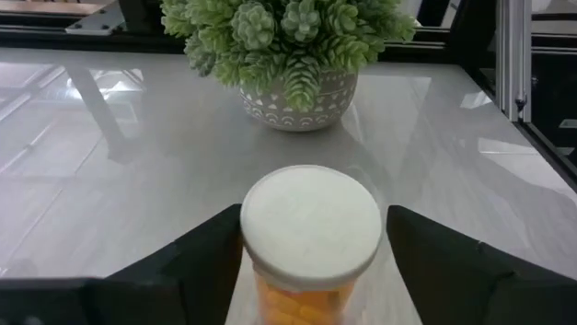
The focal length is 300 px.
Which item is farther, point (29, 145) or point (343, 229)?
point (29, 145)

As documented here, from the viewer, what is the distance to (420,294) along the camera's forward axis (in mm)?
85

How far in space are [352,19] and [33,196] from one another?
8.35 inches

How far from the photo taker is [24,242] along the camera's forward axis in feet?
0.51

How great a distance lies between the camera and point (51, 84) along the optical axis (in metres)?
0.28

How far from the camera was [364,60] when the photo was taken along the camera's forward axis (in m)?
0.17

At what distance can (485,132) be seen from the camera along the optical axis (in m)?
0.24

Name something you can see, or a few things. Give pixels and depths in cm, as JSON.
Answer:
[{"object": "medicine bottle", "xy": [310, 226], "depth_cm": 9.0}]

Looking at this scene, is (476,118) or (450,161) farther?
(476,118)

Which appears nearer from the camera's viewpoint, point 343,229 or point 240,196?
point 343,229

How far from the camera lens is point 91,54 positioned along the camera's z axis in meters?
0.33

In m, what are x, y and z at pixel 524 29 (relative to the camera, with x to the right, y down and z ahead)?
(0.211, -0.119, 0.263)

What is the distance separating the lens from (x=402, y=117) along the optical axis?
0.25 m

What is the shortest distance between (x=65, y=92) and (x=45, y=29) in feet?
0.47

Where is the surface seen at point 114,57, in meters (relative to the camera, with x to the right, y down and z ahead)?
(-0.188, -0.113, 0.322)

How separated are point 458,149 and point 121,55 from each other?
0.34 meters

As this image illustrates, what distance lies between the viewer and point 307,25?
145mm

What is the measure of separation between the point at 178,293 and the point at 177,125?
0.20 m
